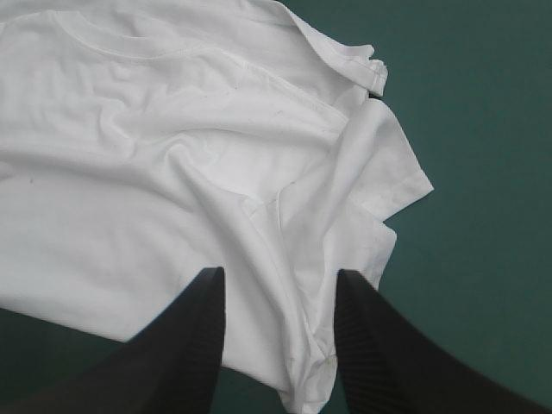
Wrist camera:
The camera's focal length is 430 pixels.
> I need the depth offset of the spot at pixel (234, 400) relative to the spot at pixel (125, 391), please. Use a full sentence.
Subtracting the depth of the spot at pixel (125, 391) from that of the spot at pixel (234, 400) gives 0.280 m.
